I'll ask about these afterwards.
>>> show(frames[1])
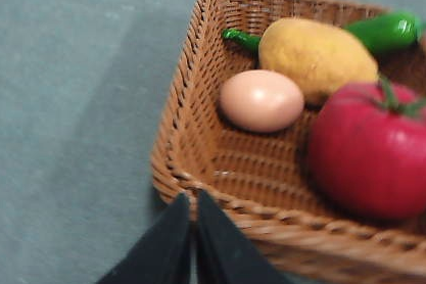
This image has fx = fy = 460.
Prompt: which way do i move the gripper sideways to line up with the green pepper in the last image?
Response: Right

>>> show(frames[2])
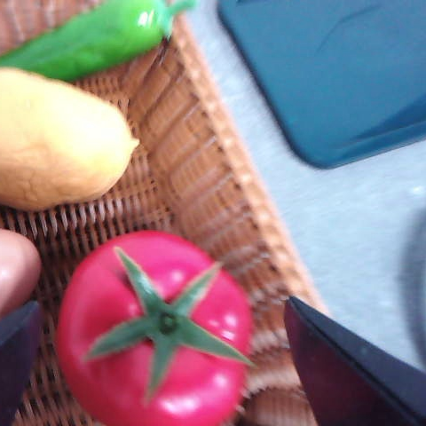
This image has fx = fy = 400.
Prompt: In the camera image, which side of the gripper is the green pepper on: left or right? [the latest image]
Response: Left

